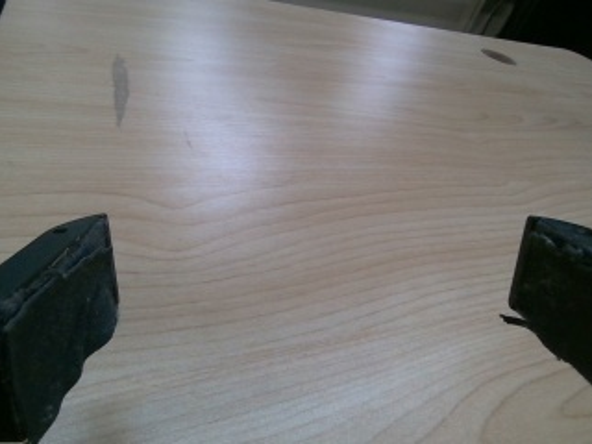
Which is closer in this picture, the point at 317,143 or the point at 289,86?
the point at 317,143

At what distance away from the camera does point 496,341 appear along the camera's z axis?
0.549 feet

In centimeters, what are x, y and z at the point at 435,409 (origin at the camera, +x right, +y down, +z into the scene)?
(4.6, 6.3, 13.6)

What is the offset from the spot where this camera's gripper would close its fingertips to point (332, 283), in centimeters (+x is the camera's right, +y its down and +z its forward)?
(1.1, 2.3, 5.3)

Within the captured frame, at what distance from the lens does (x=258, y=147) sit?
0.23m

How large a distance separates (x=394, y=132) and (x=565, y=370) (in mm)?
179

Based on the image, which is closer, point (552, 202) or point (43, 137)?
point (43, 137)

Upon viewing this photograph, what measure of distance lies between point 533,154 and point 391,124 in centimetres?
12.7

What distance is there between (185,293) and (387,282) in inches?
3.35

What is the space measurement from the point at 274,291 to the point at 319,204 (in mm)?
63

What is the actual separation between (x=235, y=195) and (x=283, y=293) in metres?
0.06

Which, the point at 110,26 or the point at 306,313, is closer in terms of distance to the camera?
the point at 306,313

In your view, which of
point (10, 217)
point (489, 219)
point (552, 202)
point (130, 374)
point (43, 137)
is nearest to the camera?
point (130, 374)

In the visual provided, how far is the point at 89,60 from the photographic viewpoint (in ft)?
0.80

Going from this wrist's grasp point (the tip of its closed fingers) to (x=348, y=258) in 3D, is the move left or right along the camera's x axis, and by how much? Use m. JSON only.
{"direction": "right", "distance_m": 0.020}

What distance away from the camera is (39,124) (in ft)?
0.61

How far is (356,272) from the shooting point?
0.17m

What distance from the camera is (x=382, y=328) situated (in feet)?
0.51

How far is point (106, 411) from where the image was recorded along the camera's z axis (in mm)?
106

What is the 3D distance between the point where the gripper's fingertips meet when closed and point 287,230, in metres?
0.07

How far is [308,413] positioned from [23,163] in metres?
0.15

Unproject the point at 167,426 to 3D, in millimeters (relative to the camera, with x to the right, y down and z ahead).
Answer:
(-35, 56, 108)

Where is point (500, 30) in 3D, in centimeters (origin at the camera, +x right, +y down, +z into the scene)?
(58.0, -54.5, 117.1)

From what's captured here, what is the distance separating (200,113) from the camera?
23.4 cm

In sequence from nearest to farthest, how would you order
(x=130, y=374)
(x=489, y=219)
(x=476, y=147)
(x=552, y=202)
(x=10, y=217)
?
(x=130, y=374)
(x=10, y=217)
(x=489, y=219)
(x=552, y=202)
(x=476, y=147)

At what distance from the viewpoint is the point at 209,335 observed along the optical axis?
13.2 centimetres

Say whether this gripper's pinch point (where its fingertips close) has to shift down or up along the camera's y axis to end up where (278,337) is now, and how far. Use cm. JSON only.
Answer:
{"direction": "down", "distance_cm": 3.8}
